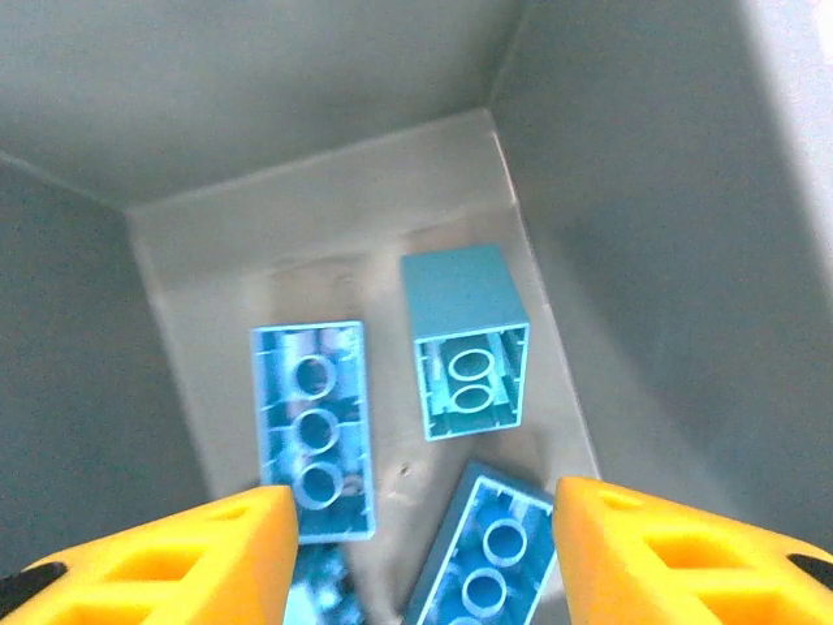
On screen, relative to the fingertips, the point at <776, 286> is higher.
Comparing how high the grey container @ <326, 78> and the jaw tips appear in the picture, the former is higher.
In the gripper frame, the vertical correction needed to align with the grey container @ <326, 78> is 0.071 metres up.
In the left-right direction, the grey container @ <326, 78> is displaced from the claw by 0.024 metres to the left.
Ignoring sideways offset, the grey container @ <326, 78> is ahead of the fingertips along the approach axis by 0.069 metres.
